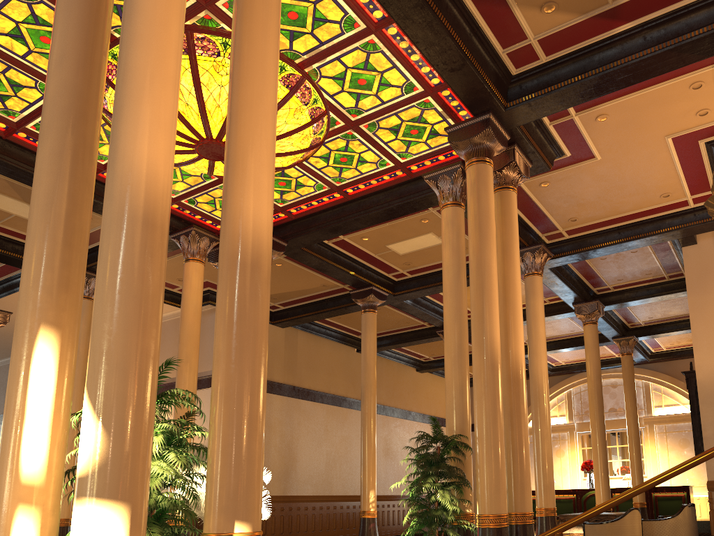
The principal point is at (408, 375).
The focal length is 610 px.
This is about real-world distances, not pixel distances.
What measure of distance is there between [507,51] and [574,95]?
3.36 ft

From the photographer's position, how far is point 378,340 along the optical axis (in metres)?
19.2

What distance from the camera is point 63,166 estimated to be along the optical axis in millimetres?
3841

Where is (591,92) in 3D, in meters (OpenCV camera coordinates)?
(2.22, -3.44, 7.36)

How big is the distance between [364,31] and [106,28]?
325 centimetres

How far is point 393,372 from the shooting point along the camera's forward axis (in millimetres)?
21512

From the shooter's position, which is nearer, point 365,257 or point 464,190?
point 464,190

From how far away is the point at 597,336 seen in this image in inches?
596

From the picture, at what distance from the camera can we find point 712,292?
1159cm

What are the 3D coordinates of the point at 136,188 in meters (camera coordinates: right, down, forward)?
(-1.49, -1.03, 3.32)

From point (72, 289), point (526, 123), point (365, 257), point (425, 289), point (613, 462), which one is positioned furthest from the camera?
point (613, 462)

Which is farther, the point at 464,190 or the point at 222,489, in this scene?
the point at 464,190

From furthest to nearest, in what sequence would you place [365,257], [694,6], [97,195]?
[365,257], [97,195], [694,6]

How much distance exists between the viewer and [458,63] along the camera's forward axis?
6.82 m

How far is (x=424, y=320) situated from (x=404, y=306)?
1.42 metres

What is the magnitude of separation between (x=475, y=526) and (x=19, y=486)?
17.1 feet

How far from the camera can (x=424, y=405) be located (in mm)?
23085

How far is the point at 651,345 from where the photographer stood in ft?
69.0

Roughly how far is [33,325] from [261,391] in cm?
139

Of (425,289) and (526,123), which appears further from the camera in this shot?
(425,289)

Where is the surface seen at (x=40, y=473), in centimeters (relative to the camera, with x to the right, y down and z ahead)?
(-209, 56, 349)

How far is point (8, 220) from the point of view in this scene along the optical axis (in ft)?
35.7

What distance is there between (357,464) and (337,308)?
5.83 m
